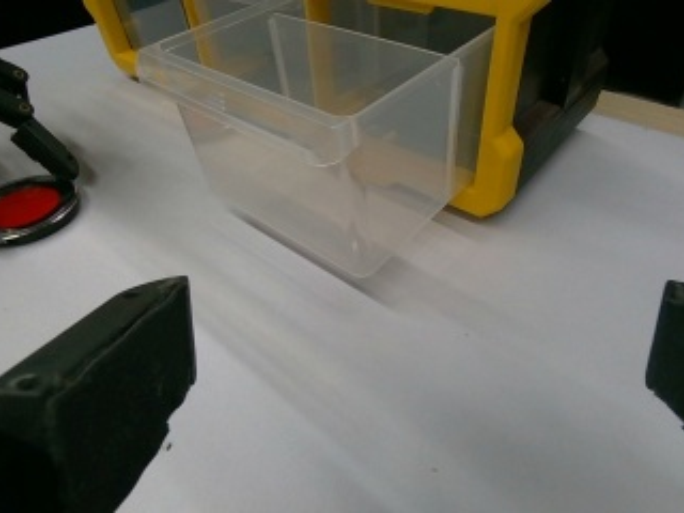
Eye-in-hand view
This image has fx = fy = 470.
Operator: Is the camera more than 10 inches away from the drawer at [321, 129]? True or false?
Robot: false
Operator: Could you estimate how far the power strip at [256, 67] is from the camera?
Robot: I can't see the power strip here.
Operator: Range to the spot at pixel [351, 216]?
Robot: approximately 7.4 inches
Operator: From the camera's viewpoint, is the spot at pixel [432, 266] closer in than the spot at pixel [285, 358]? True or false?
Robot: false
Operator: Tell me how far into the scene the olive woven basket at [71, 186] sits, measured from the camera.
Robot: This photo doesn't show any olive woven basket.
